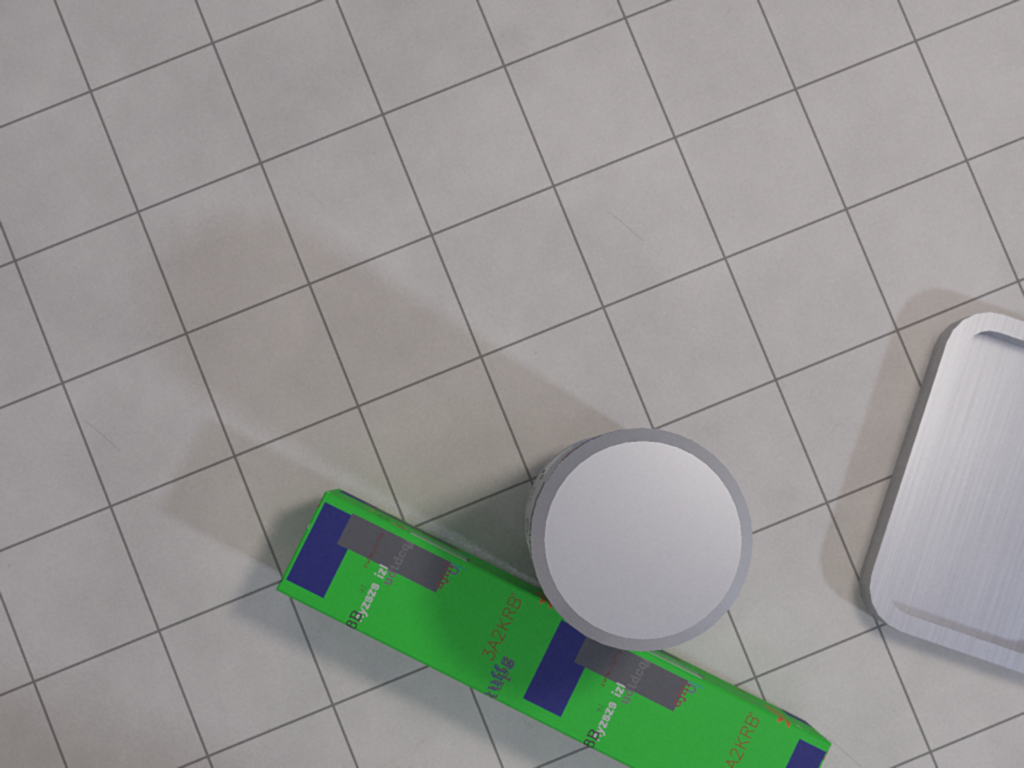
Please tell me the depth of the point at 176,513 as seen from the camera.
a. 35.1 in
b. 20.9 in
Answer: b
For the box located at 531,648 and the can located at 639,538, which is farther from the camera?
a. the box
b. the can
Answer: a
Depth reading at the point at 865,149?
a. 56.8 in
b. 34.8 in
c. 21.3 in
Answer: c
